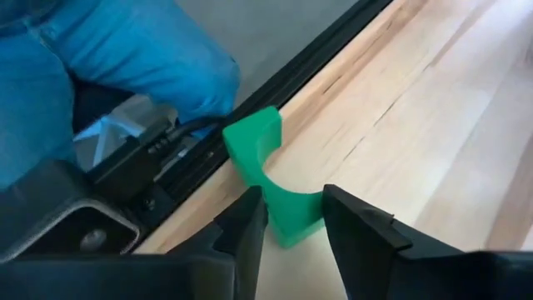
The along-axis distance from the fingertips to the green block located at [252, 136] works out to 2.5 centimetres.
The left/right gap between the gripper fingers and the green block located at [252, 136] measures 1.9 centimetres to the left.
